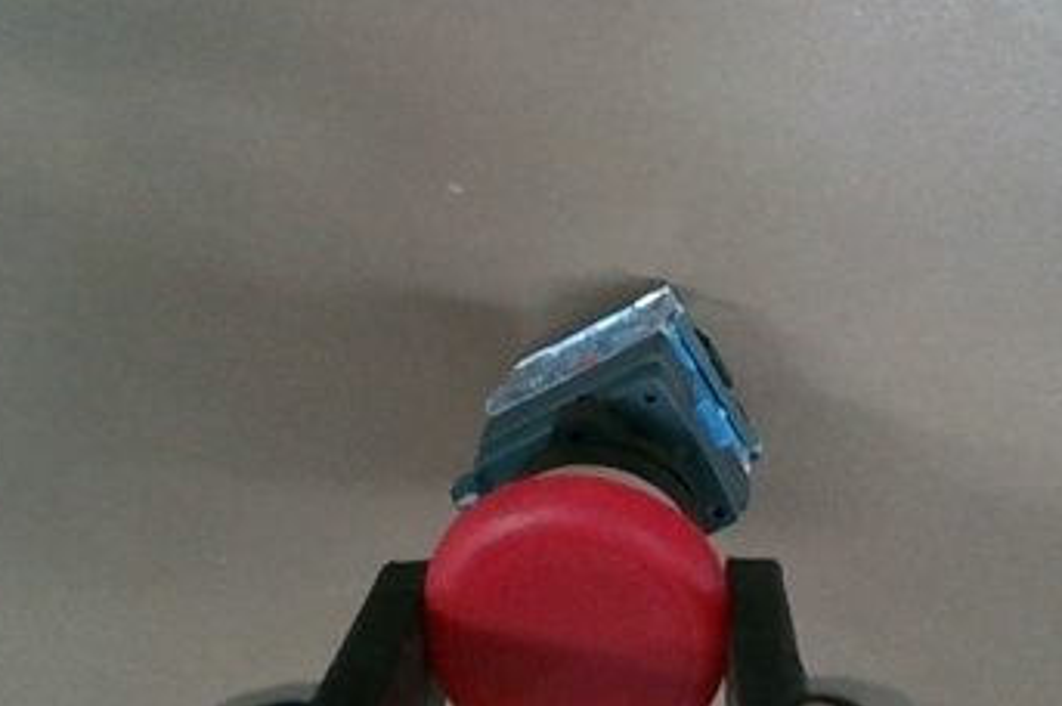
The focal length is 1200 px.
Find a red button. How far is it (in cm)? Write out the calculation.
Pixel: (574, 589)
Edge pixels: (428, 622), (726, 622)
Size in pixels = 726 - 428 = 298 px
Actual size ≈ 3.5 cm
Distance from the camera = focal length * actual size / size in pixels = 1200 * 3.5 / 298 = 14.1 cm
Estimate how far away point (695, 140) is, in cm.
20.7
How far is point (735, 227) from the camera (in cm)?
21.0
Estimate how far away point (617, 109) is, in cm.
20.6
